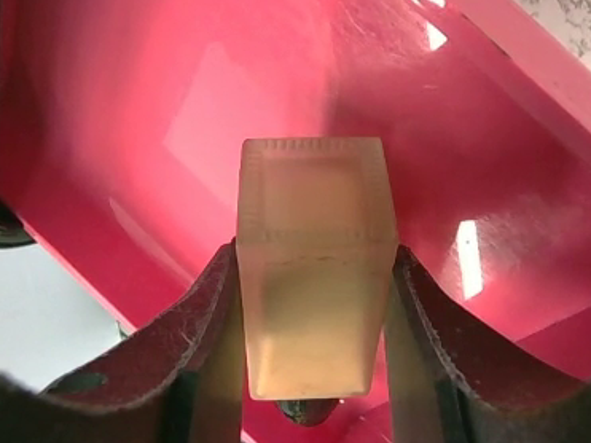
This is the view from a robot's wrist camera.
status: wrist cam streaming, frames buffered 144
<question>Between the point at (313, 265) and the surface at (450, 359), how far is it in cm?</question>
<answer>4.7</answer>
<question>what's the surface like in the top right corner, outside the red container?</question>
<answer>It's a pale, speckled surface.</answer>
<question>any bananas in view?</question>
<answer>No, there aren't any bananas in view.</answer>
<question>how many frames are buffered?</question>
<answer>144 frames are buffered.</answer>
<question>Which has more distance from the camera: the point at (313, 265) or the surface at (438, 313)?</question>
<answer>point at (313, 265)</answer>
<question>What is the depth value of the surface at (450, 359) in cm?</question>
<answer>8.2</answer>
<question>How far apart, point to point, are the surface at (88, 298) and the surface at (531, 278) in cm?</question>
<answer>62.1</answer>
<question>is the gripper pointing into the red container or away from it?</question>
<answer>Into it</answer>
